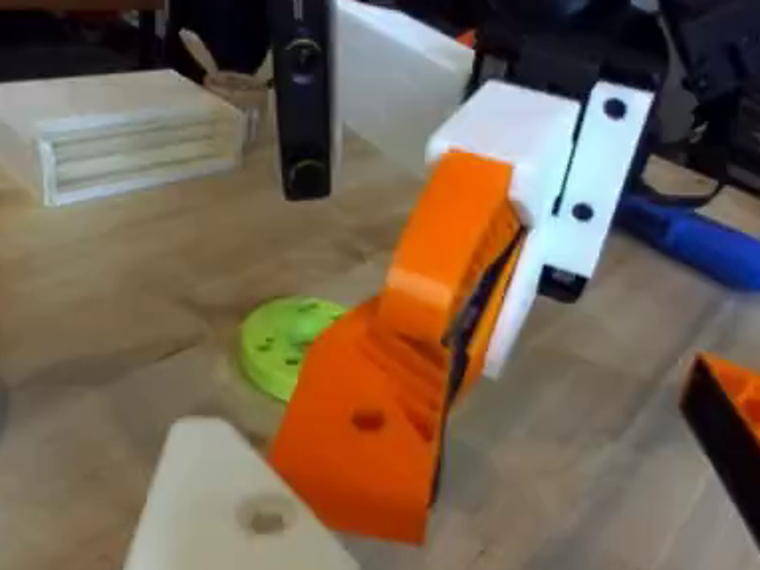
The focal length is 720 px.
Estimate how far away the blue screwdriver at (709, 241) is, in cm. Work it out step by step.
Physical span ≈ 4.4 cm
Endpoints: (696, 268), (718, 224)
Apparent span = √((718 − 696)² + (268 − 224)²) = 49 px
Distance from the camera = focal length × physical span ÷ apparent span = 720 × 4.4 ÷ 49 = 64.7 cm
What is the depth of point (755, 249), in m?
0.652
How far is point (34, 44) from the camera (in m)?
3.353
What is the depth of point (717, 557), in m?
0.397
